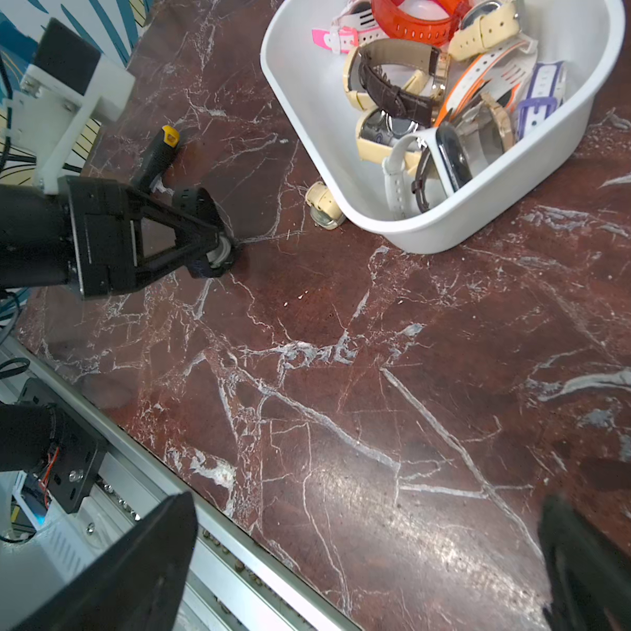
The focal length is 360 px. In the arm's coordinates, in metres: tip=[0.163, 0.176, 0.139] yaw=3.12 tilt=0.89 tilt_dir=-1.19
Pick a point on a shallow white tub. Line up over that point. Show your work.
Shallow white tub: pixel (577, 29)
Going straight down, the gripper lands at: (461, 476)
Offset right in the picture ≈ 0.091 m
Offset up in the picture ≈ 0.216 m
Picture right, in the arm's axes = (cos(yaw), sin(yaw)) = (cos(3.12), sin(3.12)) = (-1.000, 0.022)
Picture up, in the arm's axes = (-sin(yaw), cos(yaw)) = (-0.022, -1.000)
Move = offset right × picture right + offset up × picture up = 0.091 × (-1.000, 0.022) + 0.216 × (-0.022, -1.000) = (-0.096, -0.214) m
Target = tip + move = (0.163, 0.176) + (-0.096, -0.214) = (0.067, -0.038) m
Distance to move = √((-0.096)² + (-0.214)²) = 0.235 m
Lined up already (within 0.02 m)? 0.235 ≥ 0.02, so no
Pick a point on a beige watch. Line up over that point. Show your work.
Beige watch: pixel (486, 29)
Going straight down, the gripper lands at: (461, 476)
Offset right in the picture ≈ 0.046 m
Offset up in the picture ≈ 0.225 m
Picture right, in the arm's axes = (cos(yaw), sin(yaw)) = (cos(3.12), sin(3.12)) = (-1.000, 0.022)
Picture up, in the arm's axes = (-sin(yaw), cos(yaw)) = (-0.022, -1.000)
Move = offset right × picture right + offset up × picture up = 0.046 × (-1.000, 0.022) + 0.225 × (-0.022, -1.000) = (-0.051, -0.224) m
Target = tip + move = (0.163, 0.176) + (-0.051, -0.224) = (0.112, -0.048) m
Distance to move = √((-0.051)² + (-0.224)²) = 0.230 m
Lined up already (within 0.02 m)? 0.230 ≥ 0.02, so no
